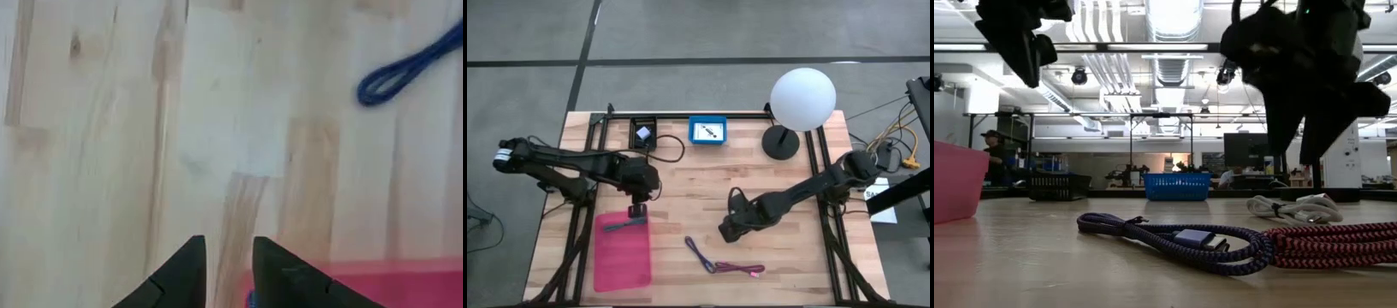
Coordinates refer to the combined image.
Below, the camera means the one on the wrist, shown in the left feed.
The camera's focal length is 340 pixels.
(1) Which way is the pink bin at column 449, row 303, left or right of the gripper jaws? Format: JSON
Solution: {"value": "right"}
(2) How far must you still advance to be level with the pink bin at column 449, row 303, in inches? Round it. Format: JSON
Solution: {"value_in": 5}
